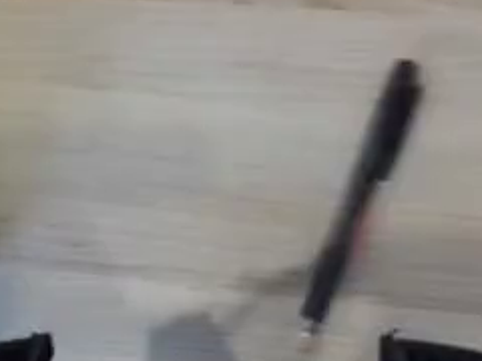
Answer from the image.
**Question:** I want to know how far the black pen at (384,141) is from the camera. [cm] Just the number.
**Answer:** 33.8

